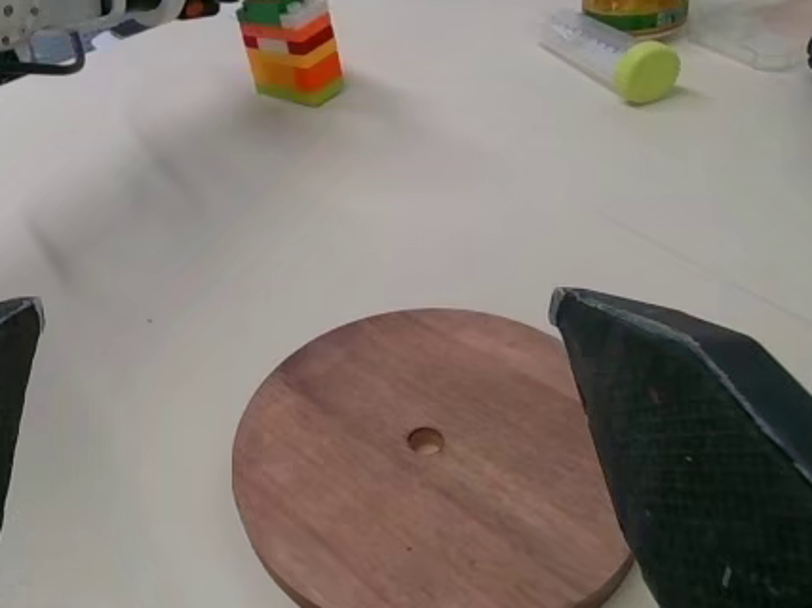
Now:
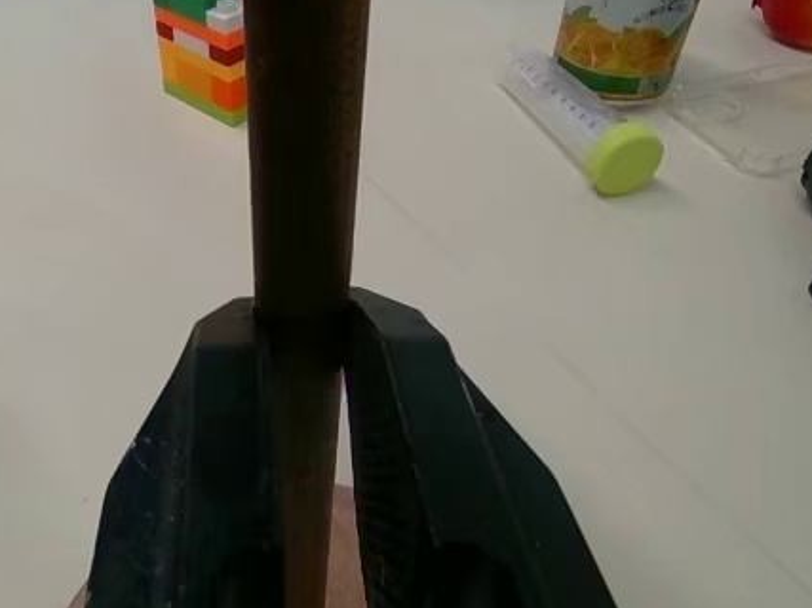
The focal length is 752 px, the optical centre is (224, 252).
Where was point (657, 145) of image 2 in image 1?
[672, 55]
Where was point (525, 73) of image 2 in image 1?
[559, 29]
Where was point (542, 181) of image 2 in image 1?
[582, 104]
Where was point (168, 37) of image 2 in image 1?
[254, 46]
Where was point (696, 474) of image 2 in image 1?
[725, 273]
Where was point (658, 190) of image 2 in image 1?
[684, 95]
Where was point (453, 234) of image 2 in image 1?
[509, 151]
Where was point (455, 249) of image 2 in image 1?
[511, 160]
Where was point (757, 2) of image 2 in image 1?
out of view
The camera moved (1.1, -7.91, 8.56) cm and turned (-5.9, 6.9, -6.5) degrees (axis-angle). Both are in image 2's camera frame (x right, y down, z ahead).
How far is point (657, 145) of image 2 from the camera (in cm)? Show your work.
In image 1: (672, 55)
Lens distortion: small
With the camera's turn undone = (672, 55) rotated by (5.9, -6.9, 6.5) degrees = (590, 31)
Shift in y = 31 - 145 = -114 px
Pixels from centre = 31 - 252 = -221 px
Depth = (focal length * move down - pixels from centre * move ahead) / shift = (752 * (-7.91) - (-221) * 8.56) / (-114) = (-5948.32 - (-1891.76)) / (-114) = -4056.56 / (-114) = 35.6 cm
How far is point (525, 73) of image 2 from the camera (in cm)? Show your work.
In image 1: (559, 29)
Lens distortion: small
With the camera's turn undone = (559, 29) rotated by (5.9, -6.9, 6.5) degrees = (491, -11)
Shift in y = -11 - 73 = -84 px
Pixels from centre = -11 - 252 = -263 px
Depth = (focal length * move down - pixels from centre * move ahead) / shift = (752 * (-7.91) - (-263) * 8.56) / (-84) = (-5948.32 - (-2251.28)) / (-84) = -3697.04 / (-84) = 44.0 cm
